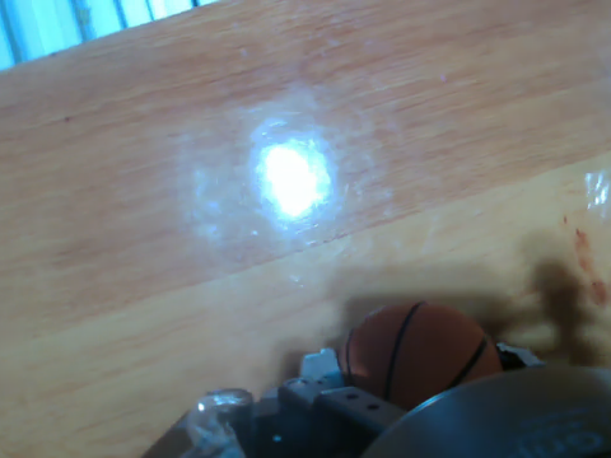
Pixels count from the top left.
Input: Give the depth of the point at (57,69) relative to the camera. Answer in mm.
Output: The point at (57,69) has a depth from the camera of 362 mm.
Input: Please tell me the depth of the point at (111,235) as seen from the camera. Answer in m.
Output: Relative to the camera, the point at (111,235) sits at a depth of 0.359 m.
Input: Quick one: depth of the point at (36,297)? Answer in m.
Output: Measured from the camera, the point at (36,297) is 0.360 m away.
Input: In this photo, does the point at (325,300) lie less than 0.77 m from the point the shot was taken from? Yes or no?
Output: yes
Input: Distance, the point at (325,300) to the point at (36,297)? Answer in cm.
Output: The distance from the point at (325,300) to the point at (36,297) is 17.9 cm.
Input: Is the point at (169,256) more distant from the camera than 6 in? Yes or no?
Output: yes
